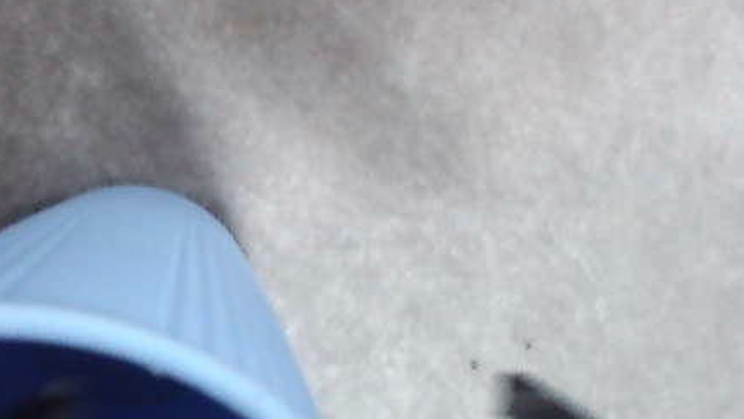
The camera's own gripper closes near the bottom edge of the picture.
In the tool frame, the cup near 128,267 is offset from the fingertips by 2 cm to the left, 3 cm up and 2 cm back.
